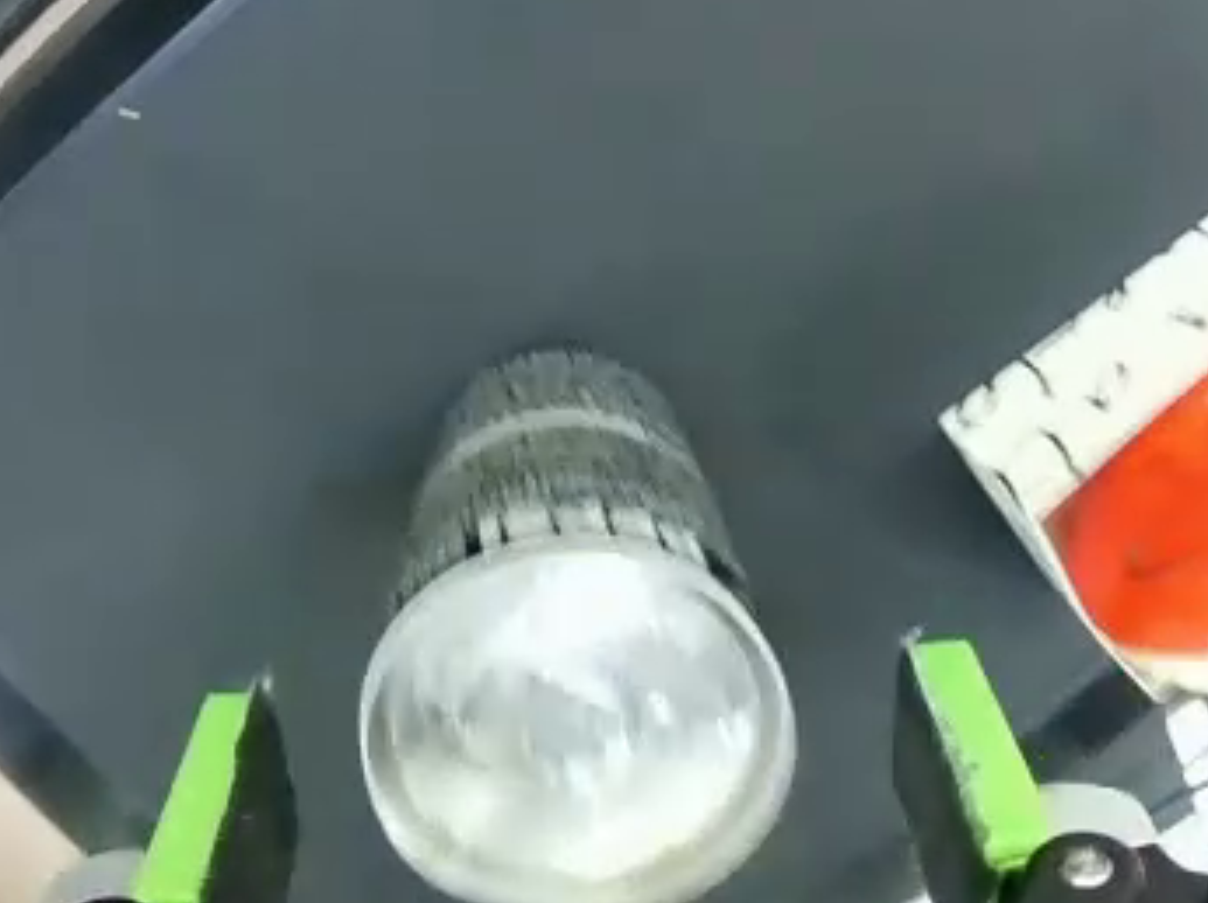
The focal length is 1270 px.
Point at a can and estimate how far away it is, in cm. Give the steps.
Position in the image: (575, 666)
Edge pixels: (359, 726), (740, 576)
Size in pixels = sqrt((740 - 359)^2 + (726 - 576)^2) = 409 px
Physical size: about 4.8 cm
Distance from the camera = focal length * physical size / size in pixels = 1270 * 4.8 / 409 = 14.9 cm
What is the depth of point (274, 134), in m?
0.241
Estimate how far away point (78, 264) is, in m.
0.247
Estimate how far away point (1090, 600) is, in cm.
20.1
